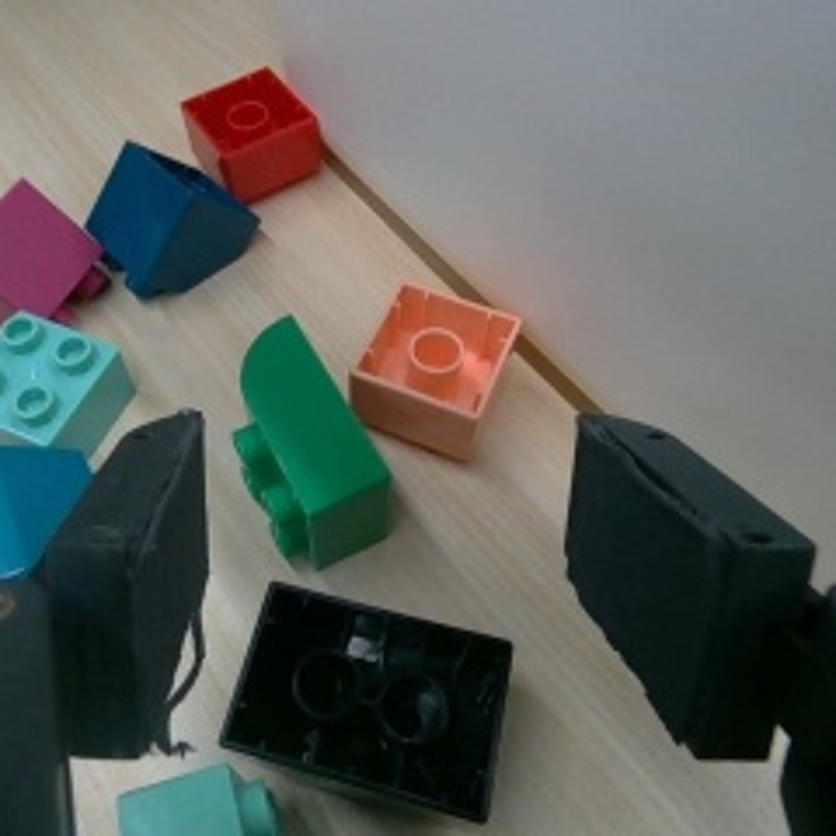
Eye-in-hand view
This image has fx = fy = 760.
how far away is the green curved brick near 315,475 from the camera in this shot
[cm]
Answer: 15.3 cm
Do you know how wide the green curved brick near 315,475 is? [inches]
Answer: 1.0 in
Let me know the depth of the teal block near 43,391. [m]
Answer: 0.178 m
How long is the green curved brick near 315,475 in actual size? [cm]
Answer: 5.1 cm
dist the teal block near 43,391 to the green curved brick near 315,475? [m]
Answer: 0.071 m
